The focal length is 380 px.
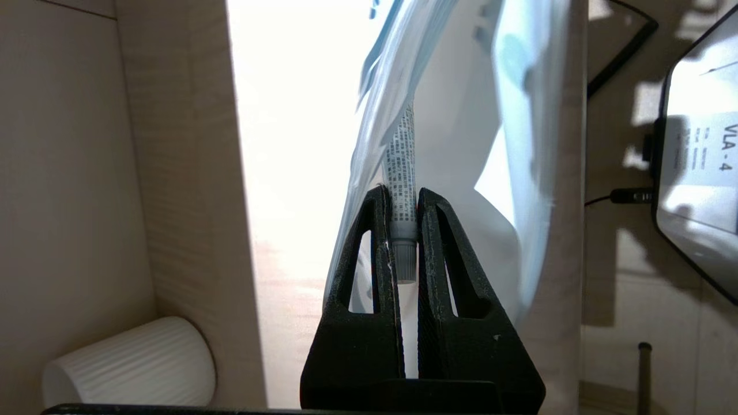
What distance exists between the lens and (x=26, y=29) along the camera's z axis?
0.28 meters

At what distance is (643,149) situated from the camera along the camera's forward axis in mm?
754

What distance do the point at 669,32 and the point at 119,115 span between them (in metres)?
0.92

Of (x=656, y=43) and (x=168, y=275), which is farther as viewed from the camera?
(x=656, y=43)

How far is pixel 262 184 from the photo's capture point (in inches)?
10.36

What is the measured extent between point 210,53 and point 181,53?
0.115 ft

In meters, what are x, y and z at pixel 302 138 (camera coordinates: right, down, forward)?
(-0.042, -0.048, 0.238)

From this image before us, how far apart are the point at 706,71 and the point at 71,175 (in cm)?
74.9

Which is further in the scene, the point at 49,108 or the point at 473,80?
the point at 49,108

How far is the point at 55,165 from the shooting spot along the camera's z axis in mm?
299

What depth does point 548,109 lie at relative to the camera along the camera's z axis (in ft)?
0.55

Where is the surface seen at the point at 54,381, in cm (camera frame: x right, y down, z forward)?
(-23.8, 12.6, 28.2)

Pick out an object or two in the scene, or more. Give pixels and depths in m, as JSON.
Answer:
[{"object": "white ribbed mug", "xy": [130, 363], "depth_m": 0.281}]

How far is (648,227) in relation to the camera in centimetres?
77.4

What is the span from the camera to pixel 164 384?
0.29 meters

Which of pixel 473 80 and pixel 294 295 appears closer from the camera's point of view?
pixel 473 80

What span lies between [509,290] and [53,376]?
33.2 centimetres

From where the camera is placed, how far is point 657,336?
80.3 cm
